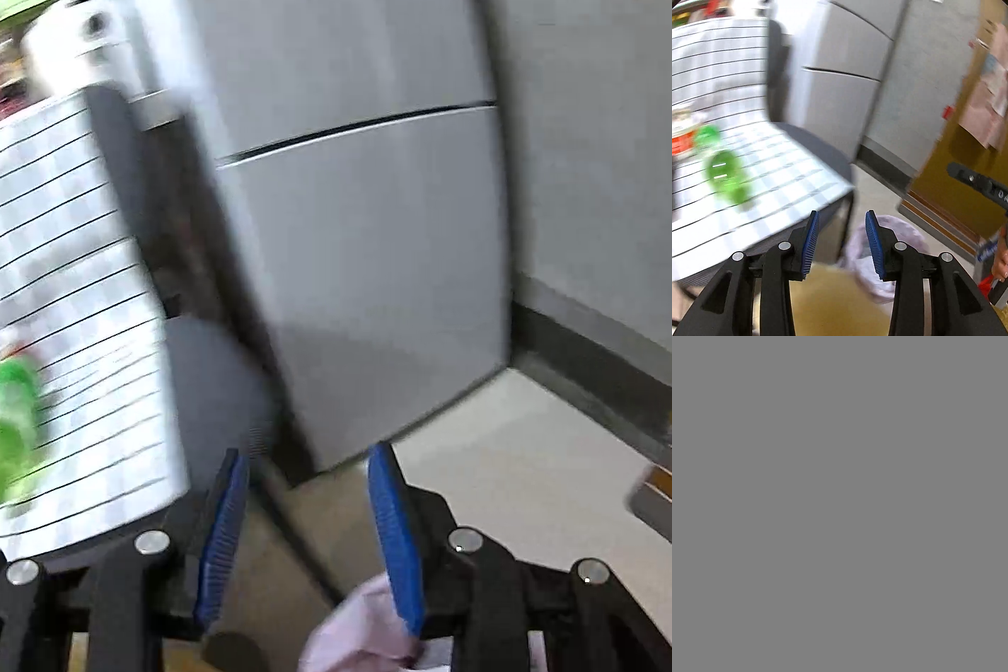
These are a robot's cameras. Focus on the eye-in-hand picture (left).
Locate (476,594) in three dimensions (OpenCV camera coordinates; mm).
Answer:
(25, 44, 63)

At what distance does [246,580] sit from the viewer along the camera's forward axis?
2.140 feet

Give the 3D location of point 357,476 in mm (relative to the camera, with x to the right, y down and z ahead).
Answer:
(45, 274, 830)

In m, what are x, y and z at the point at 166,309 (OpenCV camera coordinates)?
(-0.221, -0.036, 0.543)

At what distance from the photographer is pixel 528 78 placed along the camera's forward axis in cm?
66.3

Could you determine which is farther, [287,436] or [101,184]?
[287,436]

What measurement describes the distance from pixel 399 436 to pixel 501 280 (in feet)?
1.270

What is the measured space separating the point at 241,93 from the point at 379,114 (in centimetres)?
21.0

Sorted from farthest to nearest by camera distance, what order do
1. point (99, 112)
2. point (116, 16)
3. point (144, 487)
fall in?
point (116, 16)
point (99, 112)
point (144, 487)

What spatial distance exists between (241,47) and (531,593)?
580mm

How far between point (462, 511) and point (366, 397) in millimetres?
272

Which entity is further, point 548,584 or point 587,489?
point 587,489

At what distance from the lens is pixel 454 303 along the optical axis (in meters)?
0.806

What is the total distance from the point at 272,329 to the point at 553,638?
603 mm

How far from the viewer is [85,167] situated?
17.98 inches

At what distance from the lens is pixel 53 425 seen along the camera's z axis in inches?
13.62

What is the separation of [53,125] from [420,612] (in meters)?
0.619

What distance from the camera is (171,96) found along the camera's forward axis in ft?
1.802

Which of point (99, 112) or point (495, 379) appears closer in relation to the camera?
point (99, 112)

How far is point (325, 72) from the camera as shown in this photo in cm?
51.7

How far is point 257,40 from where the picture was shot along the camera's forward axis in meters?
0.455

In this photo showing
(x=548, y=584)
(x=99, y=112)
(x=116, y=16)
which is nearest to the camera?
(x=548, y=584)

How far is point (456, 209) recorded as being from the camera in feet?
2.367
